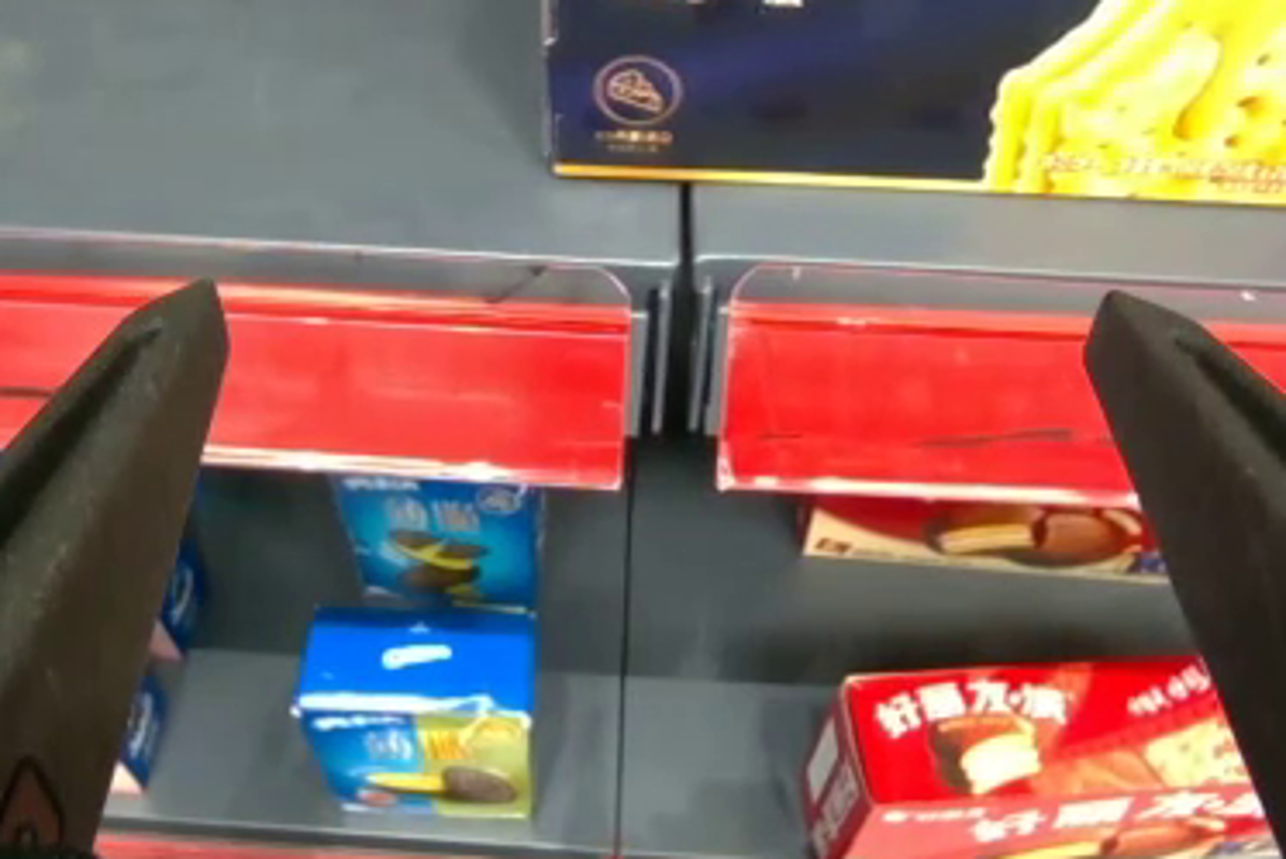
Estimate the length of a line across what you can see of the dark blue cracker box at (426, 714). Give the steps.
Actual span ≈ 10.2 cm
Endpoints: (294, 714), (532, 714)
Span in pixels = 532 − 294 = 238 px
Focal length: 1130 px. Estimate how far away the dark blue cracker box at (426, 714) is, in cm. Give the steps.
Depth = focal length × actual span / span in pixels = 1130 × 10.2 / 238 = 48.4 cm
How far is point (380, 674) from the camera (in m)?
0.484
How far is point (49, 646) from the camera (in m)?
0.080
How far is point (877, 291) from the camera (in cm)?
22.9
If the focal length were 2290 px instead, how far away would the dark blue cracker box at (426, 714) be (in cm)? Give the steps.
Depth = focal length × actual span / span in pixels = 2290 × 10.2 / 238 = 98.1 cm
